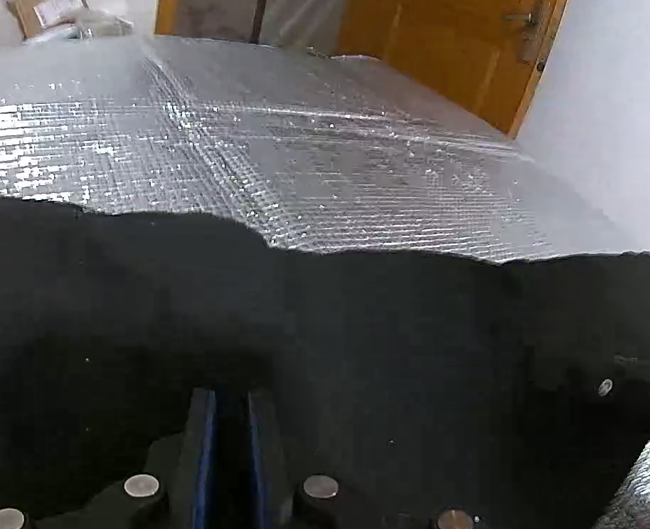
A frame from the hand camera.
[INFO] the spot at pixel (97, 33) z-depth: 0.926 m
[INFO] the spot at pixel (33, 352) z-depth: 0.111 m
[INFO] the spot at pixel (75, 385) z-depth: 0.111 m
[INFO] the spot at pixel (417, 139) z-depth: 0.419 m
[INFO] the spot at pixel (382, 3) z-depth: 1.462 m
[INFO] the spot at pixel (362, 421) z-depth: 0.133 m
